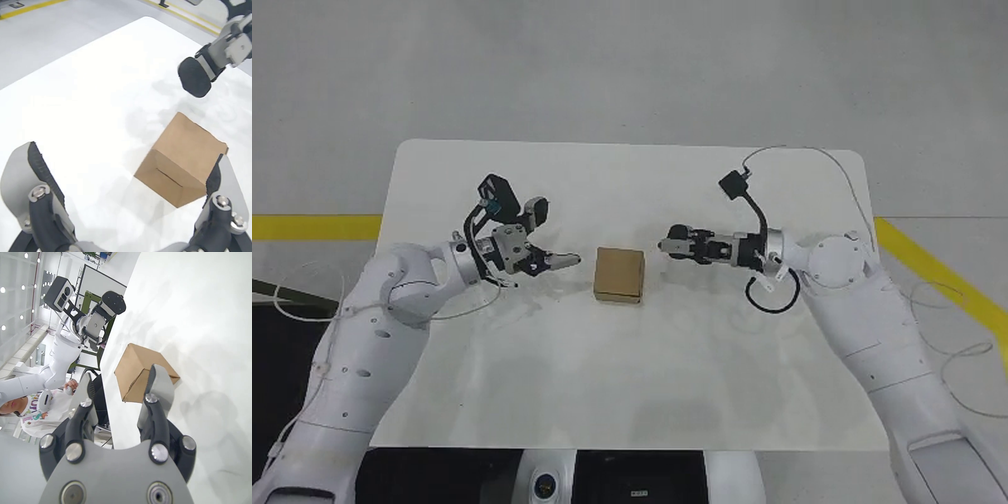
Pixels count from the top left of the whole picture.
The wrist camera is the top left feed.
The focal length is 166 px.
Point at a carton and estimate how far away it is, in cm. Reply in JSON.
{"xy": [181, 159], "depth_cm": 18.1}
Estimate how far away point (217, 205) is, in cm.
8.1
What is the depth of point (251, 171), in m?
0.32
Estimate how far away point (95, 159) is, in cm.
24.3
